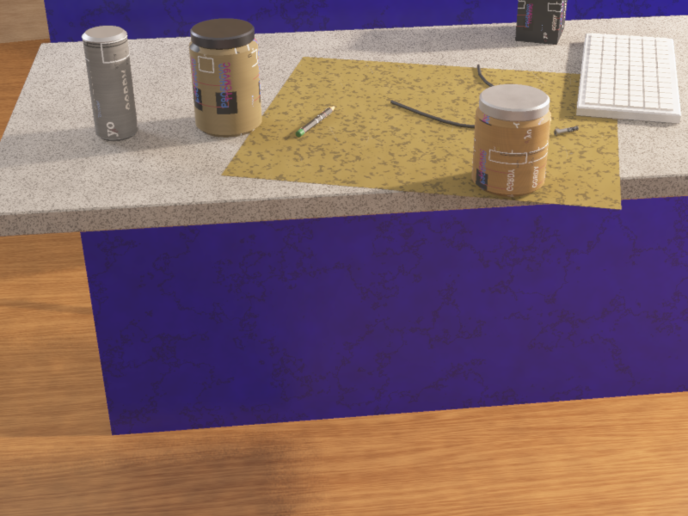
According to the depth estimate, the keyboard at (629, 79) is 5 ft from the camera.
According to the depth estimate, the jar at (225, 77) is 4 ft from the camera.
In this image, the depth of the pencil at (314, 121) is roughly 4 ft.
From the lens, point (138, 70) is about 5 ft away.
